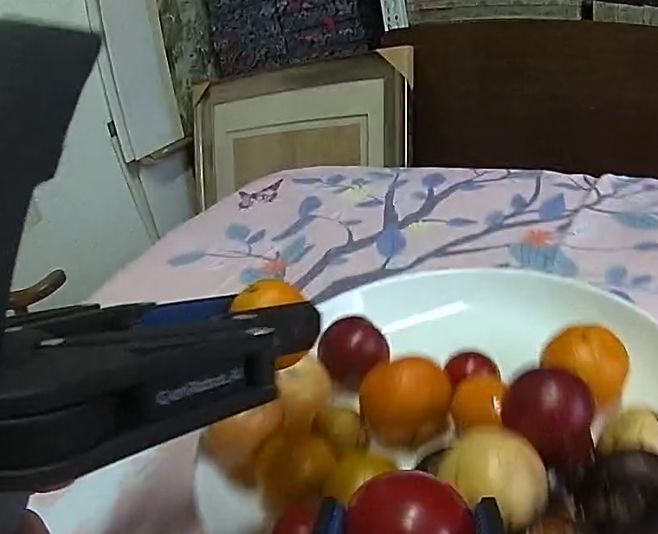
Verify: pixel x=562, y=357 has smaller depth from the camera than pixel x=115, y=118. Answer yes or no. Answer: Yes
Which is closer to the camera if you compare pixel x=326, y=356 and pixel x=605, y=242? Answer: pixel x=326, y=356
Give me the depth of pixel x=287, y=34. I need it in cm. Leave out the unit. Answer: 138.2
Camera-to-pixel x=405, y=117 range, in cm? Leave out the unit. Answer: 114.7
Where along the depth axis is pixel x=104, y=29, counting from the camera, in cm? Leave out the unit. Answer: 123.5
